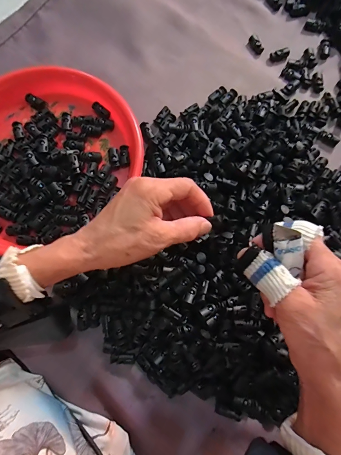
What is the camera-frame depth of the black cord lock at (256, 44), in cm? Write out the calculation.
Edges: (249, 37), (261, 53)
Real size parallel to the image plane ≈ 3.0 cm
Size in the image = √((261 - 249)² + (53 - 37)²) = 20 px
Focal length ≈ 290 px
Depth = focal length · real size / size in the image = 290 · 3.0 / 20 = 43.5 cm
